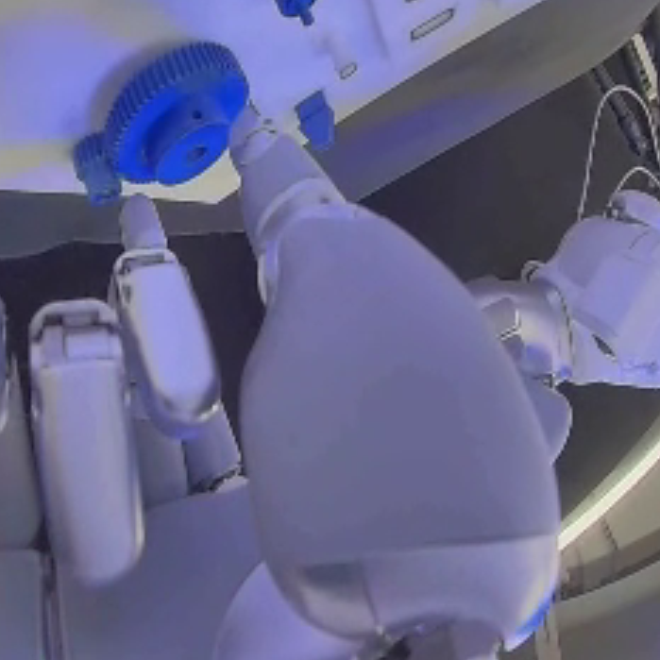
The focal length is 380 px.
Report the point-to-point distance between the gear @ x=174, y=114 and point x=406, y=137.
34.6 centimeters

what is distance of point x=262, y=35 to the camera
13.0 centimeters

Depth ordering question: point x=363, y=58 in front of the gear @ x=174, y=114 relative to the camera?
no

